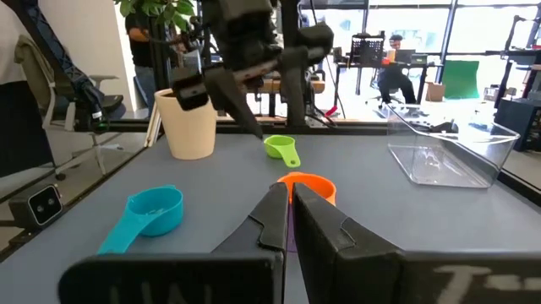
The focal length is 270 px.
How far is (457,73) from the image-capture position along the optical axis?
3.640 metres

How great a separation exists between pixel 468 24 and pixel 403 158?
400.8cm

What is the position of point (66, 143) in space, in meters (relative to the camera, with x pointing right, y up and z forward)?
(-1.614, 0.069, 2.156)

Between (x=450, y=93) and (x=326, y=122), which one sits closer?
(x=326, y=122)

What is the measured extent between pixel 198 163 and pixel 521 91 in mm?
4545

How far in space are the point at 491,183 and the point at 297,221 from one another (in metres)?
0.544

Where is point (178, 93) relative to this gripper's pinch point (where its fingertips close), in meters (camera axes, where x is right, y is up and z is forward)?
(-0.102, 0.078, 0.164)

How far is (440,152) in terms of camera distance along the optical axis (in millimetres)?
480

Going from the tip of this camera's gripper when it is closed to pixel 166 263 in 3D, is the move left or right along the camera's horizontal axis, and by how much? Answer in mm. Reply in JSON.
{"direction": "left", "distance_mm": 24}

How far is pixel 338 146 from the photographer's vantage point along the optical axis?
64.1 cm

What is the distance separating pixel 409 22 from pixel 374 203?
12.500 ft

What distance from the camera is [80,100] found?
743 mm

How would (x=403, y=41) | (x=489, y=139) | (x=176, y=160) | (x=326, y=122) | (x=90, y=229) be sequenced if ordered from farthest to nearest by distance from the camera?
(x=403, y=41)
(x=326, y=122)
(x=176, y=160)
(x=489, y=139)
(x=90, y=229)

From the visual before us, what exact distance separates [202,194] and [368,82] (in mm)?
3516

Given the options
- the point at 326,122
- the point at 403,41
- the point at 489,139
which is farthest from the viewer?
the point at 403,41

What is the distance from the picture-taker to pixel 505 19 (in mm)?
3375

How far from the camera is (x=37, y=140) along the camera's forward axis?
7.631 ft

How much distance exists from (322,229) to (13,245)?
0.438 m

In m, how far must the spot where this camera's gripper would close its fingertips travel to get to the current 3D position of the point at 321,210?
0.028

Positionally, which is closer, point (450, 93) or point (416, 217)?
point (416, 217)

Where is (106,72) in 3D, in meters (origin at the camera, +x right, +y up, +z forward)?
(-1.447, 0.711, 2.415)

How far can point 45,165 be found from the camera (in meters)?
2.407

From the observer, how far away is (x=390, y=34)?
3.495m

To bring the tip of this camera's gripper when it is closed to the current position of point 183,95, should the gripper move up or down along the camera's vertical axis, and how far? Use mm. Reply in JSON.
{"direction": "up", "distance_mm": 76}

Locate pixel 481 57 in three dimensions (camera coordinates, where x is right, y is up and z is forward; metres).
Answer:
(2.731, 1.244, 3.543)

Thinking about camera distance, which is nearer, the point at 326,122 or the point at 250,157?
the point at 250,157

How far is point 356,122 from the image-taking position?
0.774 metres
